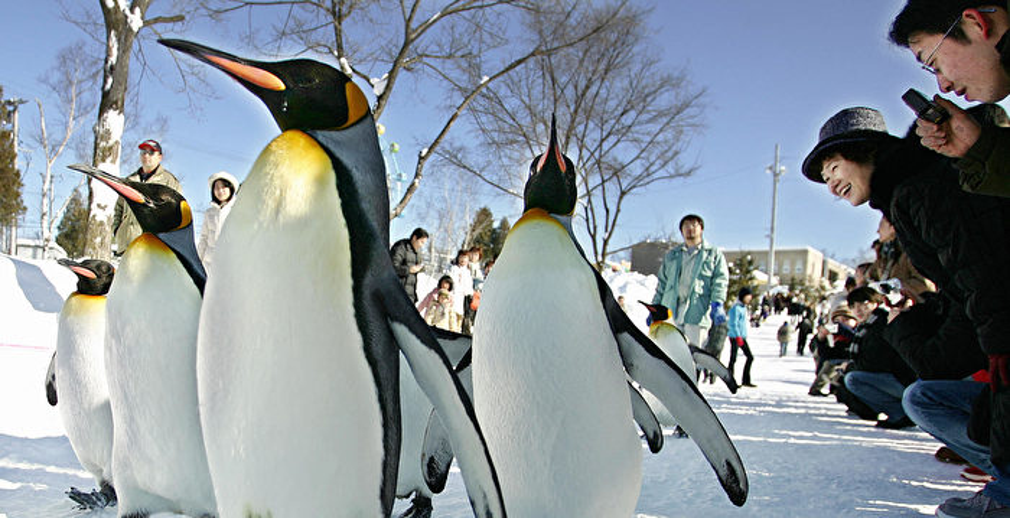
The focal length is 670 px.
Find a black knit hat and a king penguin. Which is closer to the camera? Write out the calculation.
Black knit hat: at (846, 134), depth ≈ 197.2 cm
King penguin: at (84, 378), depth ≈ 219.7 cm
Comparison: 197.2 < 219.7
Closer to the camera: black knit hat
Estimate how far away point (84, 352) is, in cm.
220.4
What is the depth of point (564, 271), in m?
1.689
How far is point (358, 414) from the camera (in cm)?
130.9
